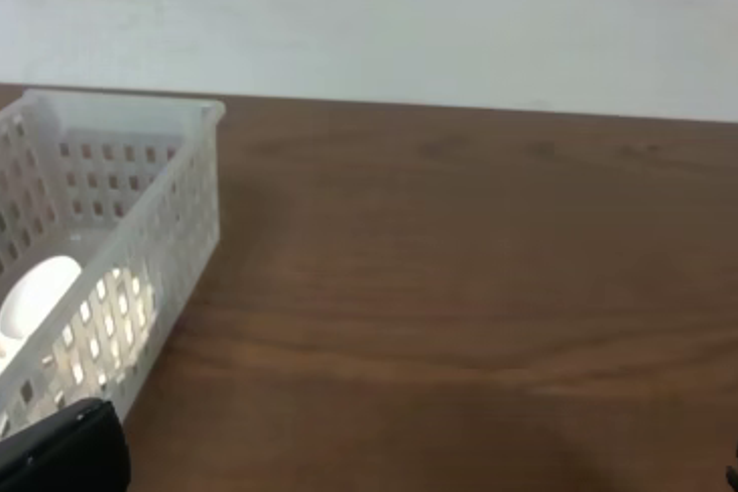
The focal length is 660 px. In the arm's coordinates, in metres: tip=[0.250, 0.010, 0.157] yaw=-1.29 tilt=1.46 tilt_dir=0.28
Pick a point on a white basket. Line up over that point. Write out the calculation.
White basket: pixel (162, 178)
Where the gripper would land: below the image
Gap right in the image ~ -0.123 m
Gap up in the image ~ 0.213 m
Image right, in the arm's axes = (cos(yaw), sin(yaw)) = (cos(-1.29), sin(-1.29)) = (0.277, -0.961)
Image up, in the arm's axes = (-sin(yaw), cos(yaw)) = (0.961, 0.277)
Move = gap right * image right + gap up * image up = -0.123 * (0.277, -0.961) + 0.213 * (0.961, 0.277) = (0.171, 0.177) m
Goal = tip + move = (0.250, 0.010) + (0.171, 0.177) = (0.421, 0.187) m
Length of the move = sqrt(0.171**2 + 0.177**2) = 0.246 m
Lined up before the move (within 0.02 m)? 0.246 >= 0.02, so no
